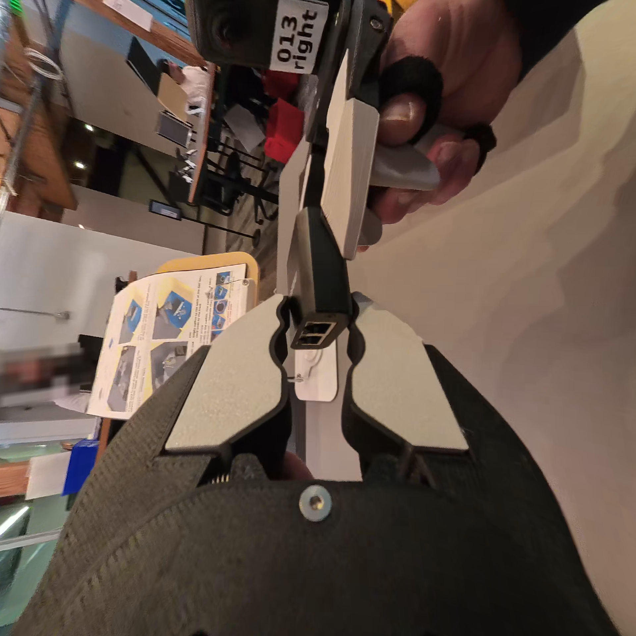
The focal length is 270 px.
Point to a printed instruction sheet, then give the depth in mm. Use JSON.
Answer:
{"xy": [165, 337], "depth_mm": 508}

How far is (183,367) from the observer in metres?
0.083

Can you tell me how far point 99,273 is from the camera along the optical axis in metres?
3.988

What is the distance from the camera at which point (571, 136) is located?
24.7 cm

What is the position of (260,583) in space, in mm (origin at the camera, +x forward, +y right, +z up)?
(40, -9, -40)

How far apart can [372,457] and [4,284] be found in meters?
5.283

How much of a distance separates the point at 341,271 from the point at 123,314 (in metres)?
0.643

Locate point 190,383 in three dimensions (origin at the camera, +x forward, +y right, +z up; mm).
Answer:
(78, -37, -19)

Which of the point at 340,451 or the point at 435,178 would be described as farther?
the point at 340,451

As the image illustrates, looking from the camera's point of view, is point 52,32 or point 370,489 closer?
point 370,489

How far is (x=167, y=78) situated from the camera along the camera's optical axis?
2149mm

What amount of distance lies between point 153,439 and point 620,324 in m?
0.309

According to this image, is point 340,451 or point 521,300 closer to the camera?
point 521,300

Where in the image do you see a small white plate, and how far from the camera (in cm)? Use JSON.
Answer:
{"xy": [316, 378], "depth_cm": 56.1}

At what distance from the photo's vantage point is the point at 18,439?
2796 millimetres

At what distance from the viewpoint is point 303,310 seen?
0.354 ft

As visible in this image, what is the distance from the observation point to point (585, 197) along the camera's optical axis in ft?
0.764

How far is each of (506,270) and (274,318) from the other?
281 millimetres

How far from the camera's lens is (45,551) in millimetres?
3724
